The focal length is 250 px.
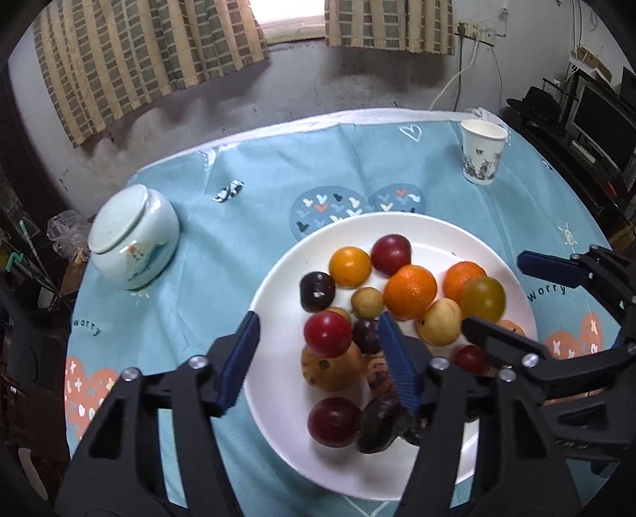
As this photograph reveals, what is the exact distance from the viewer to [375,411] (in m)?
0.114

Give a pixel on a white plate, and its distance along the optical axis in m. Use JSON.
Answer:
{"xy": [278, 398], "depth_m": 0.161}

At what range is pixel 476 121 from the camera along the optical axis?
0.264 meters

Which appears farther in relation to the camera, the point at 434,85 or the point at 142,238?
the point at 434,85

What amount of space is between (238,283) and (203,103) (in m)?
0.809

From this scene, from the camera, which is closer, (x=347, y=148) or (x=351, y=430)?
(x=351, y=430)

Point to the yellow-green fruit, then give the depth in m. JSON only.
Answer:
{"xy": [482, 298], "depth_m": 0.151}

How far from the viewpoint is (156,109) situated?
651mm

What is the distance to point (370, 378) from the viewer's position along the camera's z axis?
0.149 m

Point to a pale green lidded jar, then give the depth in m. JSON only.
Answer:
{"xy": [134, 238], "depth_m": 0.208}

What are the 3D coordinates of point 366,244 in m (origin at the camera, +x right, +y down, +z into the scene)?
(0.047, -0.008, 0.237)

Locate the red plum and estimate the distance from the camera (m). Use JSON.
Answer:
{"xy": [328, 332], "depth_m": 0.137}

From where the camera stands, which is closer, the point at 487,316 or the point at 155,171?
the point at 487,316

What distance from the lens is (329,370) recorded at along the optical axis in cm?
15.4

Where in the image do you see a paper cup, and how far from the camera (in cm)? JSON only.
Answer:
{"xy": [482, 150], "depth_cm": 24.9}

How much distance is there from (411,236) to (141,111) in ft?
3.313

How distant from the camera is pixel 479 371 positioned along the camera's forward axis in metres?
0.139

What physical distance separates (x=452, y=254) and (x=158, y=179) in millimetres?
492

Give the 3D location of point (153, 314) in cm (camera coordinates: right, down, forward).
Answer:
(-18.5, 7.0, 22.2)

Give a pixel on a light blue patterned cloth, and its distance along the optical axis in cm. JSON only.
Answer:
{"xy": [258, 191], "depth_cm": 31.4}

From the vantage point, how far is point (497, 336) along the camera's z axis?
0.289 ft

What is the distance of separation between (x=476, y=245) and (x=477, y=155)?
14.7 cm

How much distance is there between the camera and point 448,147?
33.4 centimetres
